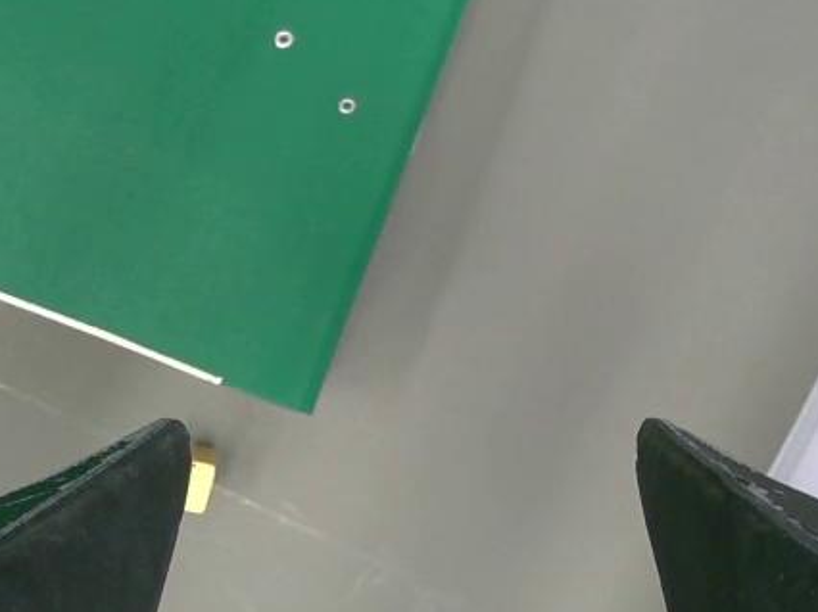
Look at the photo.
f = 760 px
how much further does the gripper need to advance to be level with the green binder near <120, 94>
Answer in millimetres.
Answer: About 167mm along the axis.
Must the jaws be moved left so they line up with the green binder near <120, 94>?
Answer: Yes.
